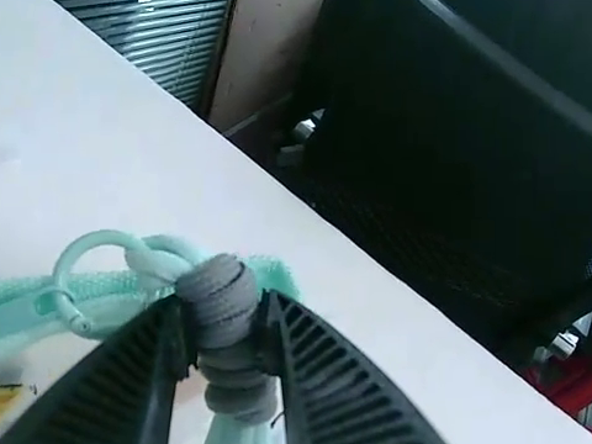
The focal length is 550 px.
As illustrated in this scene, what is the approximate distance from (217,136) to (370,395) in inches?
22.56

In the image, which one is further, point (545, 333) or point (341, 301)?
point (545, 333)

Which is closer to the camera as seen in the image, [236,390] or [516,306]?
[236,390]

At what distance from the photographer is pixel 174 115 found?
64.5 cm

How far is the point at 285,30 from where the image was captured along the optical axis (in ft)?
5.468

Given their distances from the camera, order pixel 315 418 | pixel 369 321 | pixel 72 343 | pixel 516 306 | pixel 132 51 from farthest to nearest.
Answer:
1. pixel 132 51
2. pixel 516 306
3. pixel 369 321
4. pixel 72 343
5. pixel 315 418

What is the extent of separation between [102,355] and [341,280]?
0.442 meters

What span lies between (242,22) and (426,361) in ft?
3.948

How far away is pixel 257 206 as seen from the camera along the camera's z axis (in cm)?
57.8

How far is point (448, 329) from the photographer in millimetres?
544

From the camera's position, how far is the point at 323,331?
0.120 meters

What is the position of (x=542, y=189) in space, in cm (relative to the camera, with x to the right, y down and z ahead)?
(29.5, -3.9, 68.6)

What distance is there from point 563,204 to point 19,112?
2.013ft

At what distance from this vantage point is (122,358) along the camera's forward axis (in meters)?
0.106

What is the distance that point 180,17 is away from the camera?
126.8cm

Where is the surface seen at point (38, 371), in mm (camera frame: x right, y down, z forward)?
(-163, 95, 346)

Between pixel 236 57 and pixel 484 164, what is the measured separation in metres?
0.997

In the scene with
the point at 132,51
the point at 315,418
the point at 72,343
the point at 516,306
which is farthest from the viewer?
the point at 132,51

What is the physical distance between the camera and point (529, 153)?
674 millimetres

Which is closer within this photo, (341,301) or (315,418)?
(315,418)

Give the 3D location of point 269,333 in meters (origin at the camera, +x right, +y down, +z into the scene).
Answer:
(-0.006, 0.025, 0.124)

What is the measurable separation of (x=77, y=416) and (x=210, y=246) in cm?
41.9

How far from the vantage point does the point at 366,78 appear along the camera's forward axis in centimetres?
77.0
